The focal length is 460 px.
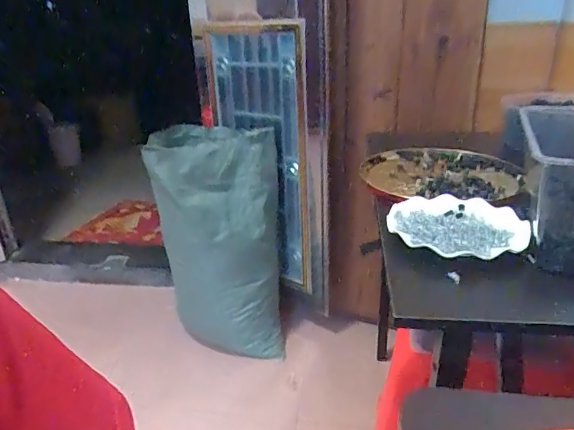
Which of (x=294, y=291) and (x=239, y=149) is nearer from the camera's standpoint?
(x=239, y=149)

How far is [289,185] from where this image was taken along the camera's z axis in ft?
4.908

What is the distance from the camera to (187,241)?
1.375m

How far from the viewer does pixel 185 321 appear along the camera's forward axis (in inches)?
61.17

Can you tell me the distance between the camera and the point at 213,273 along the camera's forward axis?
55.56 inches

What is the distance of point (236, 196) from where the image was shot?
137.8 cm

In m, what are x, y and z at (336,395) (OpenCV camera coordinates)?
(0.152, 0.560, 1.417)

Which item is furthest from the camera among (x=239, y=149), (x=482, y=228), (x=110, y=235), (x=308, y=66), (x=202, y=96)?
(x=110, y=235)

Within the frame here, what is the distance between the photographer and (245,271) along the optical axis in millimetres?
1438

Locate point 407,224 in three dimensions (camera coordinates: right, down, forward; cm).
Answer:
(16.9, 1.4, 63.9)

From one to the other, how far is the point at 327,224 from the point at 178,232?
1.689 feet

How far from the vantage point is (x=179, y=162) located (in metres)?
1.314

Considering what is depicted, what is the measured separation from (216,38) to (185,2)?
0.161 m

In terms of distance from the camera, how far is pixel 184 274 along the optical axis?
1.441 m

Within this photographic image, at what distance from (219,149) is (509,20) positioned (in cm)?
102.3

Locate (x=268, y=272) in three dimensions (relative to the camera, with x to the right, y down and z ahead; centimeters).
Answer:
(-5.9, 18.6, 147.8)

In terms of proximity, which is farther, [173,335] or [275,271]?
[173,335]

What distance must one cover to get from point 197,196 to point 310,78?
18.33 inches

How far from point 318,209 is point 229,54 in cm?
57.1

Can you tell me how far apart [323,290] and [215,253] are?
44.7 cm

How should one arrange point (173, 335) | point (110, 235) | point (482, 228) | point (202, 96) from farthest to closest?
point (110, 235) → point (173, 335) → point (202, 96) → point (482, 228)

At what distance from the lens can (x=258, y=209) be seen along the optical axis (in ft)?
4.615
